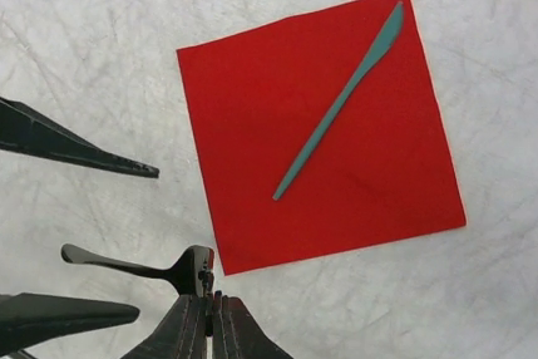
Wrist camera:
### For my lab report, what is the width of the napkin? Round it.
20 cm

### At what distance from the camera does the napkin appear? Round it.
42 cm

